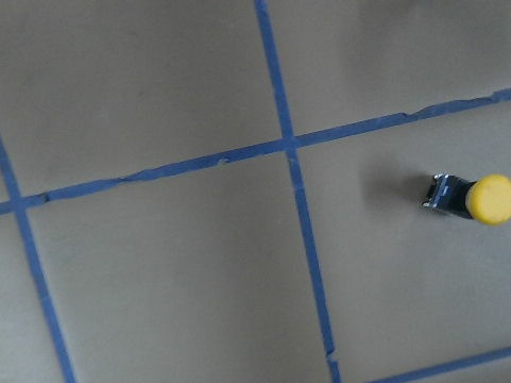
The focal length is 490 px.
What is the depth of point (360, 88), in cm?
42.5
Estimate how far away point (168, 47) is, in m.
0.407
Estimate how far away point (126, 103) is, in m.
0.411
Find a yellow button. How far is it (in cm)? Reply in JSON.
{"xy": [493, 196], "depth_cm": 36.8}
